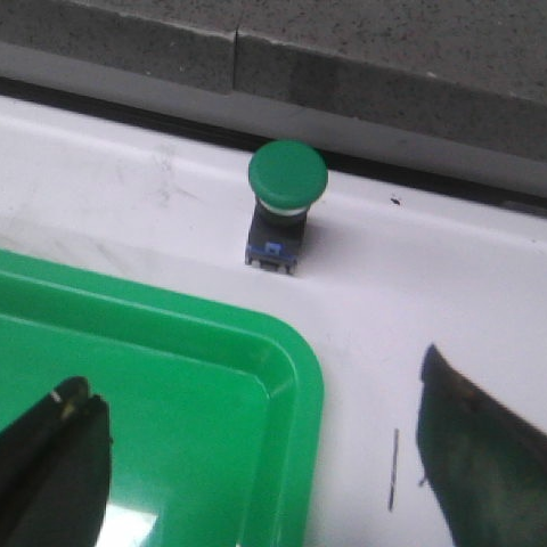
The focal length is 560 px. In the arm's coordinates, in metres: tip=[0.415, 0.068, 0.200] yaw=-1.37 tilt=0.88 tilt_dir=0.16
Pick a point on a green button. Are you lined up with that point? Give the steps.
Green button: at (286, 205)
Where the gripper would land if it went straight down: (243, 511)
Offset right in the picture ≈ 0.018 m
Offset up in the picture ≈ 0.121 m
Picture right, in the arm's axes = (cos(yaw), sin(yaw)) = (cos(-1.37), sin(-1.37)) = (0.199, -0.980)
Picture up, in the arm's axes = (-sin(yaw), cos(yaw)) = (0.980, 0.199)
Move = offset right × picture right + offset up × picture up = 0.018 × (0.199, -0.980) + 0.121 × (0.980, 0.199) = (0.122, 0.006) m
New position = tip + move = (0.415, 0.068) + (0.122, 0.006) = (0.537, 0.074) m
Length of the move = √(0.122² + 0.006²) = 0.122 m
Lined up (within 0.02 m)? 0.122 ≥ 0.02, so no
